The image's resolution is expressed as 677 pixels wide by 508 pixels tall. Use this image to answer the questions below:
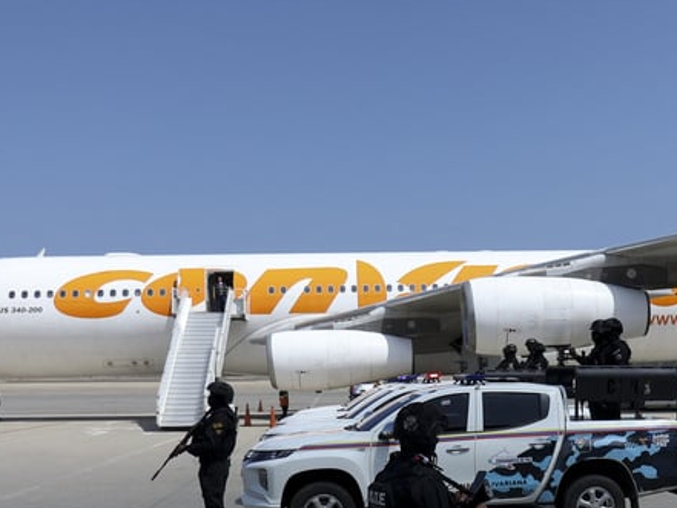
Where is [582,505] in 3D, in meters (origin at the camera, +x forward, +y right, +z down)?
(9.99, 2.44, 2.53)

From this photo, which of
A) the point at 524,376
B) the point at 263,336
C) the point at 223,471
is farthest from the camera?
the point at 263,336

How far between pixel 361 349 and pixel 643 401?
11514mm

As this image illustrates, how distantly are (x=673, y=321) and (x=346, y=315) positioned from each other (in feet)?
28.3

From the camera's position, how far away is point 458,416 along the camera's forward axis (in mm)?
10275

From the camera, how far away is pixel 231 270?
27.7 m

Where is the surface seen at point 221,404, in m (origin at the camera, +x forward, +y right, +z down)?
(9.93, -1.10, 1.44)

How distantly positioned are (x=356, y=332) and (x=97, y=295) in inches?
326

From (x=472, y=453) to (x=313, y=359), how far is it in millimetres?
11865

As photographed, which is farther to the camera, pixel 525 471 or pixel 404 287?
pixel 404 287

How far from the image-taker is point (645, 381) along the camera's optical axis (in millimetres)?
10789

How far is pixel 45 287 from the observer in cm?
2807

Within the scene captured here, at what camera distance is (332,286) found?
2700cm

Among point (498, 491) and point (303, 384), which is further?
point (303, 384)

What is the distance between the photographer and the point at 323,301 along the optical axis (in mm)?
26874

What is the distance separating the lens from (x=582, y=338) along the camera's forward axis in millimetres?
20383

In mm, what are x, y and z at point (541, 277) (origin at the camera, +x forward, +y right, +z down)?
(20578, 4106, 460)

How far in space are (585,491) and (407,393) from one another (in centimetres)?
225

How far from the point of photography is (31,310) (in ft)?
91.6

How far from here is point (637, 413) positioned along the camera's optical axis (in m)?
11.3

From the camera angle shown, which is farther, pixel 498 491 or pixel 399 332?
pixel 399 332

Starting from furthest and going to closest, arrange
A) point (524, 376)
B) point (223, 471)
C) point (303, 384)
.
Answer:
point (303, 384), point (524, 376), point (223, 471)

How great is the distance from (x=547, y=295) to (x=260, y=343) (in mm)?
9224
